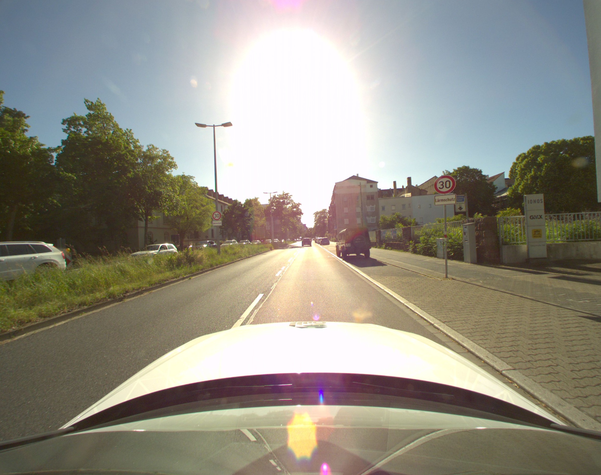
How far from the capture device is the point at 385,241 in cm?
2133

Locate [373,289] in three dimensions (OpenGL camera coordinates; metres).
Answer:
(1.98, -1.51, -6.43)

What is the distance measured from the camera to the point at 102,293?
5741 millimetres

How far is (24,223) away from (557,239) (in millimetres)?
38854

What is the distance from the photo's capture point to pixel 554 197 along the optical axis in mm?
43185

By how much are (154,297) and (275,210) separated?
134ft

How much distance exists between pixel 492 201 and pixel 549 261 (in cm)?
7453

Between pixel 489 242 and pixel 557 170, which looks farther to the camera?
pixel 557 170

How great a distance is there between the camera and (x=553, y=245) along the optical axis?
8.83 m

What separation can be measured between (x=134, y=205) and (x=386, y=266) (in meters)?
31.0

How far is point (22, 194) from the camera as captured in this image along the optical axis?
55.4 ft

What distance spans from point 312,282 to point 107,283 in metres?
5.73

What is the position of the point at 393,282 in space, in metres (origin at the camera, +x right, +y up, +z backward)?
(2.78, -1.43, -7.01)

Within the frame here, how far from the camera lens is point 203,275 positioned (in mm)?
9827

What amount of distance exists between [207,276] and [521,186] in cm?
6431

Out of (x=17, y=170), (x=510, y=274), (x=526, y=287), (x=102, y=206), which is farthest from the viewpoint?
(x=102, y=206)

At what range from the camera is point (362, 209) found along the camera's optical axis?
7243cm

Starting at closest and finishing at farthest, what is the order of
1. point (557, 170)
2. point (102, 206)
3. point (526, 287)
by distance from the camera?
point (526, 287), point (102, 206), point (557, 170)

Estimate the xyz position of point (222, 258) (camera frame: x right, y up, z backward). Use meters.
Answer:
(-4.96, -1.32, -13.59)

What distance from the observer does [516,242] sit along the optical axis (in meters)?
9.07

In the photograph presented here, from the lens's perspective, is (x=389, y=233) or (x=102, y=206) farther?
(x=102, y=206)

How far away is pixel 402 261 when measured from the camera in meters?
11.5
